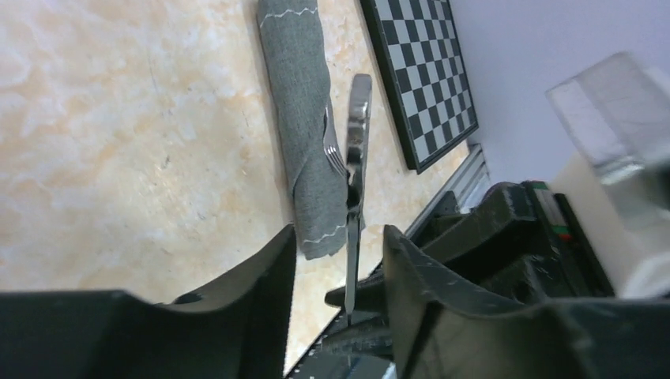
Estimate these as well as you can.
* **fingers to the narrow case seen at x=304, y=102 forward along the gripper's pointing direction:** 20.5 cm.
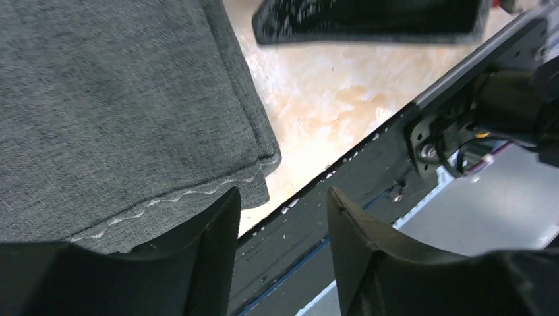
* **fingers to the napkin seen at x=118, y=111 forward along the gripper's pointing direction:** 3.1 cm.
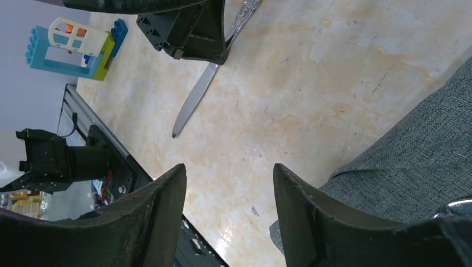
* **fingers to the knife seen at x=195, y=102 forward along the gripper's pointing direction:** 15.4 cm.
